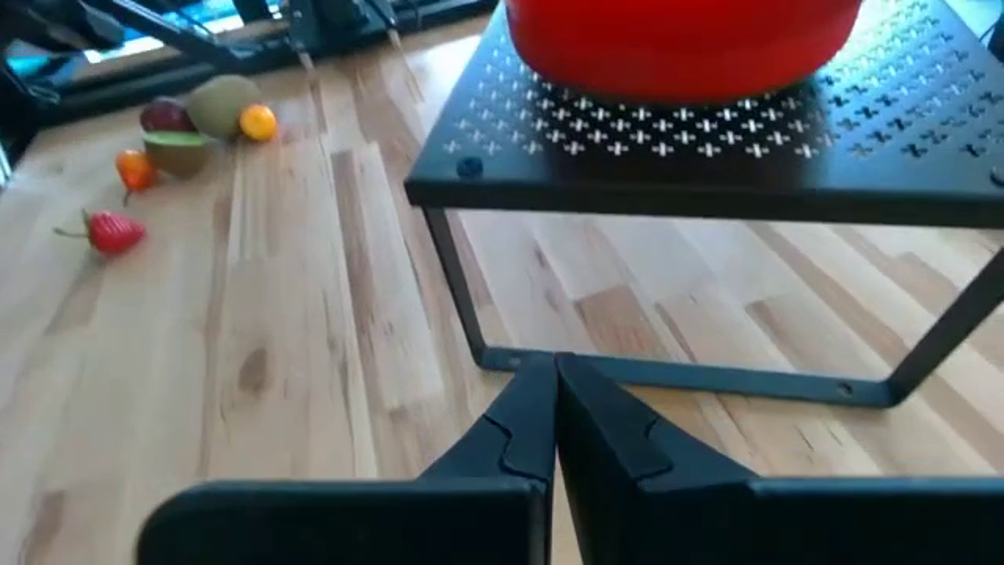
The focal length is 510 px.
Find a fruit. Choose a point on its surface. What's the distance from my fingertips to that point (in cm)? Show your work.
Where the fingertips would meet: at (561, 368), depth ≈ 10.9 cm
Fruit: at (217, 101), depth ≈ 47.8 cm
Forward = object depth - fingertip depth = 47.8 - 10.9 = 36.9 cm
Right of the fingertips ≈ -29.0 cm
Down from the fingertips ≈ -19.0 cm
Distance = sqrt(forward^2 + right^2 + down^2) = sqrt(36.9^2 + (-29.0)^2 + (-19.0)^2) = 50.6 cm
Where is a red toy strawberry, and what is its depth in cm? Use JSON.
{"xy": [116, 233], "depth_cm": 39.2}
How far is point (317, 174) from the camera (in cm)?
44.3
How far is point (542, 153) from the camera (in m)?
0.19
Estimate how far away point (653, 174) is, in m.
0.17
